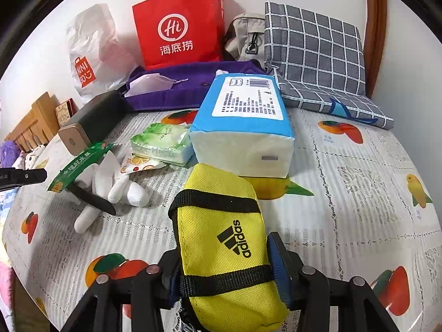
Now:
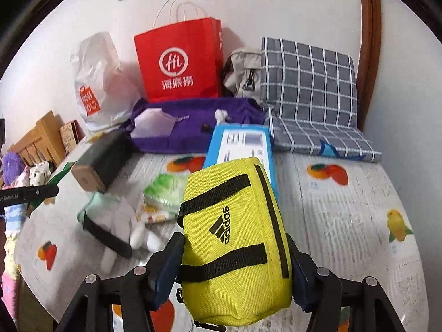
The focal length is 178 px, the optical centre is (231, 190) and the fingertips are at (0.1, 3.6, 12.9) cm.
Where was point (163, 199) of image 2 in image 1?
[152, 146]
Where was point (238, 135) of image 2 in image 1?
[242, 80]
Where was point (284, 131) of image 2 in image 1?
[291, 87]
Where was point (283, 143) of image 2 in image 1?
[291, 96]
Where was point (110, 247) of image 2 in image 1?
[92, 205]
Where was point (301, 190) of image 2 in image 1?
[315, 142]
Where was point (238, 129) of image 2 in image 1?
[242, 76]
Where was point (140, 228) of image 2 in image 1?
[122, 180]
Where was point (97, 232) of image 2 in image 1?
[79, 193]
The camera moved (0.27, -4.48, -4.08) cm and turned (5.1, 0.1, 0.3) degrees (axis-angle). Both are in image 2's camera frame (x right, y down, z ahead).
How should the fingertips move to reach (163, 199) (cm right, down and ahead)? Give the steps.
Same point in image 1: (152, 146)
Lens distortion: too large to triangulate
Depth by eye ~ 22.0 cm
Right of the camera ~ -8.9 cm
Down from the camera ~ 1.2 cm
Offset = (right, down, depth) - fingertips = (-8.9, 1.2, 22.0) - (0.1, 3.6, 12.9) = (-9.0, -2.4, 9.1) cm
Between the fingers? no
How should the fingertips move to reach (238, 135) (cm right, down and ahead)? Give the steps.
Same point in image 1: (242, 80)
Lens distortion: too large to triangulate
Depth by eye ~ 25.3 cm
Right of the camera ~ 1.0 cm
Down from the camera ~ -8.1 cm
Offset = (right, down, depth) - fingertips = (1.0, -8.1, 25.3) - (0.1, 3.6, 12.9) = (0.9, -11.7, 12.4) cm
Between the fingers? no
